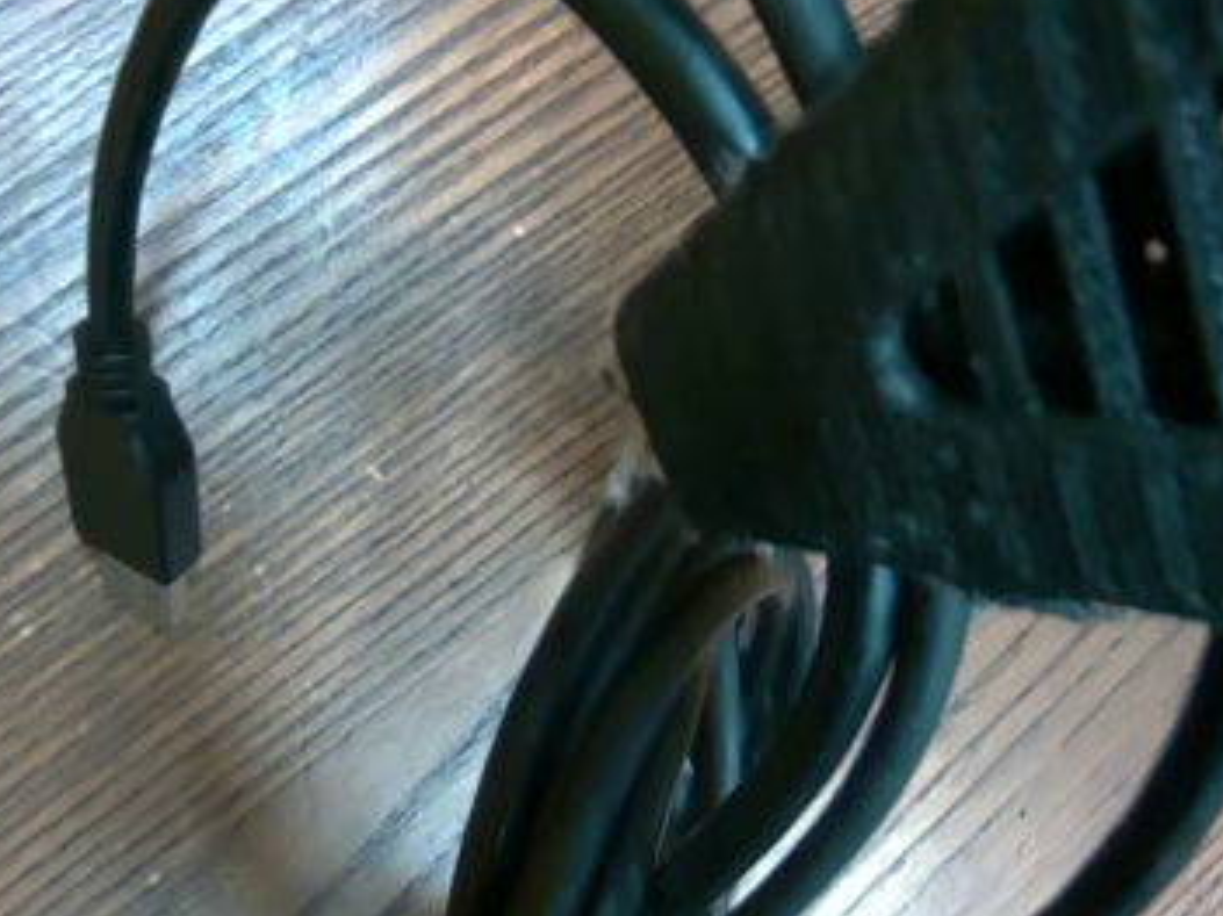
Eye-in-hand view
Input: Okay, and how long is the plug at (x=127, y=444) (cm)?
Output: 3.2 cm
